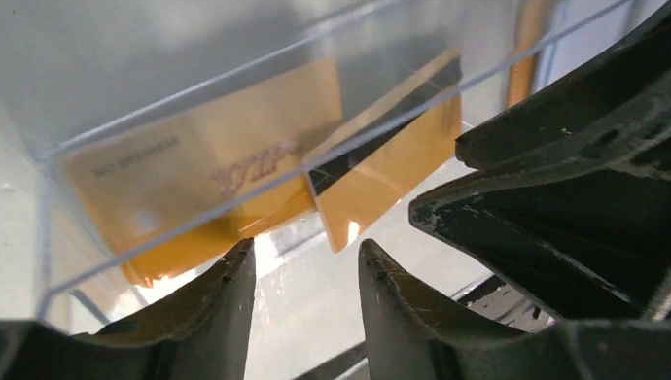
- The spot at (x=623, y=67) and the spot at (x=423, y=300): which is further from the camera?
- The spot at (x=623, y=67) is the more distant one.
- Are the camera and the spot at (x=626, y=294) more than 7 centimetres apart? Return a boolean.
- True
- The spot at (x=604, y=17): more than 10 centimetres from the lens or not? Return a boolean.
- True
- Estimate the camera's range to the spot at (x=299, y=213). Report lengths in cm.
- 15.8 centimetres.
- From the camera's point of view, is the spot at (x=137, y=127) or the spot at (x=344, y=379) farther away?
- That would be the spot at (x=344, y=379).
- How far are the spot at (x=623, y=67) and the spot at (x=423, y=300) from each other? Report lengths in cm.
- Looks like 11.1 centimetres.
